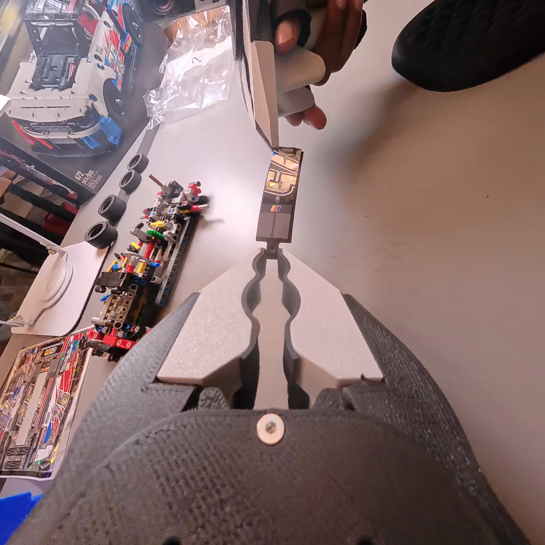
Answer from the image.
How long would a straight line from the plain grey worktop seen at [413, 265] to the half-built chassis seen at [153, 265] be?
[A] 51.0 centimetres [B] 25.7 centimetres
[B] 25.7 centimetres
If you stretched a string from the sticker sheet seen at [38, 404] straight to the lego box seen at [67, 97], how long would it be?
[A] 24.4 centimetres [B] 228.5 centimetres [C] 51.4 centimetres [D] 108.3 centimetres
[C] 51.4 centimetres
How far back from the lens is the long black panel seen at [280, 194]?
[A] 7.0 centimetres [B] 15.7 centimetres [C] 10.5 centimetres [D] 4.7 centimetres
[B] 15.7 centimetres
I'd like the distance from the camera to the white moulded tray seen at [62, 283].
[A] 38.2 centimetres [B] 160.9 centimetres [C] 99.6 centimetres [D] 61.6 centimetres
[A] 38.2 centimetres
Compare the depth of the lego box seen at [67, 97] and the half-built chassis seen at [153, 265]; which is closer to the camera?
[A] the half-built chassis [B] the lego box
[A] the half-built chassis
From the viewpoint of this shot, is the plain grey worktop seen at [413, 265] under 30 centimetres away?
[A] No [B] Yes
[B] Yes
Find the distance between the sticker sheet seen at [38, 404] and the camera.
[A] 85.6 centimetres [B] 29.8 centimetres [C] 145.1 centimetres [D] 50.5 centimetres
[B] 29.8 centimetres
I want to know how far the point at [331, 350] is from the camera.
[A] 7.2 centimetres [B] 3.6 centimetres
[A] 7.2 centimetres
